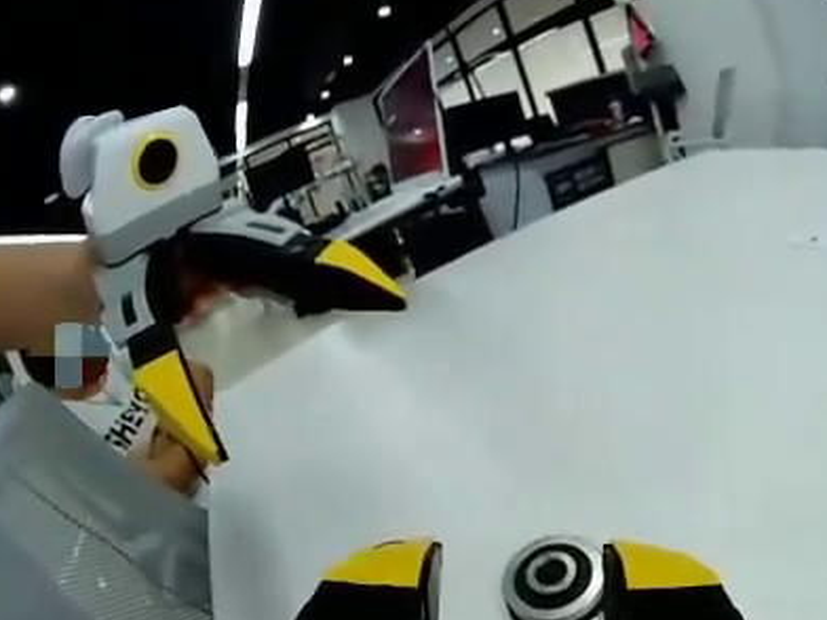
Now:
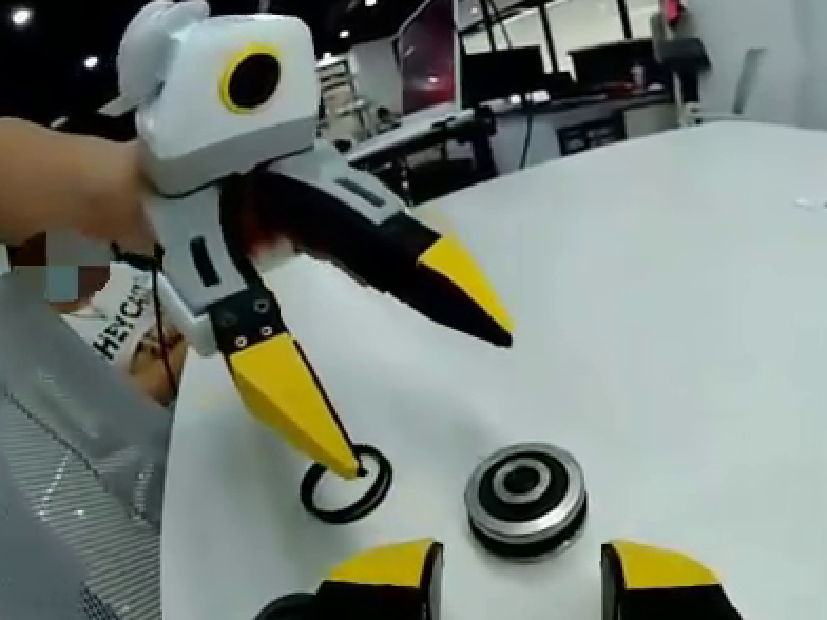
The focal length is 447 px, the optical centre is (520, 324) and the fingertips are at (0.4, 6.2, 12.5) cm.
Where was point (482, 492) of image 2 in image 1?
[516, 582]
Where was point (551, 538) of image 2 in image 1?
out of view
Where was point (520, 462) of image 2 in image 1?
[549, 555]
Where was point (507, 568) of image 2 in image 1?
out of view
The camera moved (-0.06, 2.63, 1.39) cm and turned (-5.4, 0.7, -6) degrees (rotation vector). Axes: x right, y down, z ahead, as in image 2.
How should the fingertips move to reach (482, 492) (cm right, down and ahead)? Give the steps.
In image 1: (516, 582)
Lens distortion: too large to triangulate
Depth ≈ 14.8 cm
Right of the camera ≈ -1.4 cm
Down from the camera ≈ 5.9 cm
From the fingertips = (right, down, depth) − fingertips = (-1.4, 5.9, 14.8) − (0.4, 6.2, 12.5) = (-1.8, -0.3, 2.3) cm
Between the fingers? no
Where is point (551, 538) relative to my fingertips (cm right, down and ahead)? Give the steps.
In image 1: out of view, so can't triangulate
Depth ≈ 13.3 cm
Right of the camera ≈ 1.0 cm
Down from the camera ≈ 7.0 cm
From the fingertips = (right, down, depth) − fingertips = (1.0, 7.0, 13.3) − (0.4, 6.2, 12.5) = (0.6, 0.8, 0.8) cm
Between the fingers? maybe
